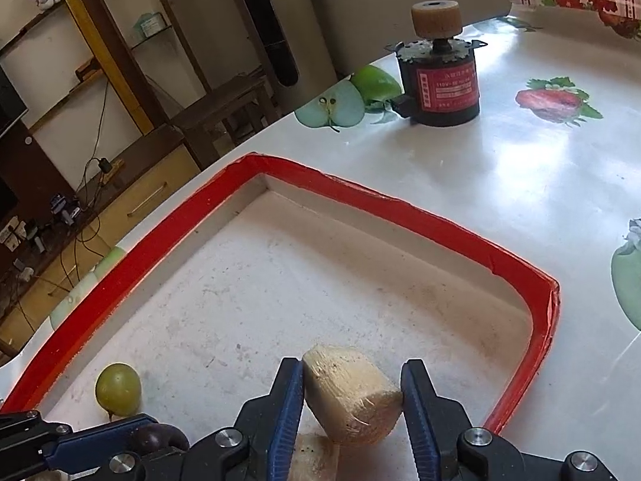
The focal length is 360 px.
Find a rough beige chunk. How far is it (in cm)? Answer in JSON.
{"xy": [358, 405], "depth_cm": 10.7}
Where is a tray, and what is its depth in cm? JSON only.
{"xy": [355, 266], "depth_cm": 18.2}
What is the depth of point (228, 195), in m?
0.23
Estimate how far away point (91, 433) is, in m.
0.12
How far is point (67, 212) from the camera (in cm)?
129.4
